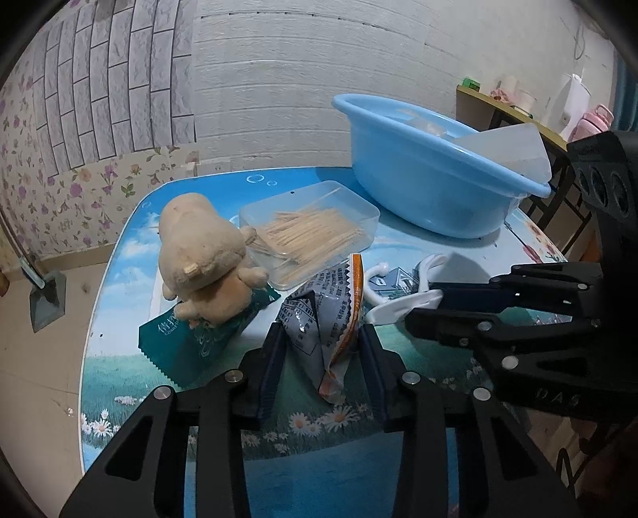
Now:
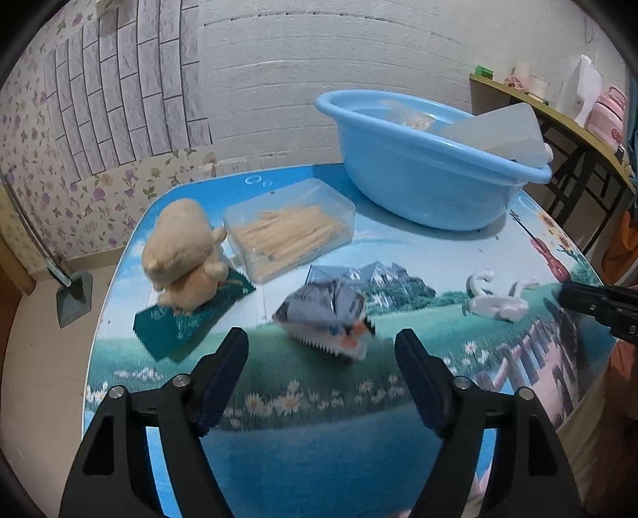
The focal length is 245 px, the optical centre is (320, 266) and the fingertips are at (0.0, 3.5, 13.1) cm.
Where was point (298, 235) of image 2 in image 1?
[321, 239]
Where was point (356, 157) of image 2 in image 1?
[373, 161]
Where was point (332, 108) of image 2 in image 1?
[358, 110]
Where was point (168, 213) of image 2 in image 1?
[178, 209]
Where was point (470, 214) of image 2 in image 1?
[475, 222]
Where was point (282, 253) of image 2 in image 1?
[307, 258]
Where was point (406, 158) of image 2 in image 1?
[428, 166]
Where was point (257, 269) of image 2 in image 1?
[281, 275]
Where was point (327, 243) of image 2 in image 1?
[350, 248]
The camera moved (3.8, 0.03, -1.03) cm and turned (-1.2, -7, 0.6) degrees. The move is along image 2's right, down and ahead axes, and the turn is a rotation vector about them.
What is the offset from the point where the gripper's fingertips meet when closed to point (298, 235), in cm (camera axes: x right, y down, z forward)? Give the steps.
Same point in image 1: (321, 239)
Lens distortion: small
With the camera's turn undone = (321, 239) rotated by (1.2, 7, -0.6) degrees = (351, 233)
Shift in x = 351 - 298 = 53 px
Pixels from centre = 351 - 320 = 31 px
Depth = (focal length * move right - pixels from centre * move ahead) / shift = (245 * 3.8 - 31 * (-1.03)) / 53 = (931 - (-31.93)) / 53 = 962.93 / 53 = 18.2 cm
Right of the camera = (x - centre x) * depth / focal length = (298 - 320) * 18.2 / 245 = -1.6 cm
Down from the camera = (y - centre y) * depth / focal length = (235 - 266) * 18.2 / 245 = -2.3 cm
Offset = (right, down, depth) - fingertips = (-1.6, -2.3, 18.2) - (0.0, 3.5, 13.1) = (-1.6, -5.8, 5.1) cm
Between the fingers? no
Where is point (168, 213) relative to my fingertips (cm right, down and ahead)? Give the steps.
Same point in image 1: (178, 209)
Lens distortion: too large to triangulate
Estimated depth ≈ 15.1 cm
Right of the camera ≈ -11.1 cm
Down from the camera ≈ -3.9 cm
Offset = (right, down, depth) - fingertips = (-11.1, -3.9, 15.1) - (0.0, 3.5, 13.1) = (-11.1, -7.4, 2.0) cm
Between the fingers? no
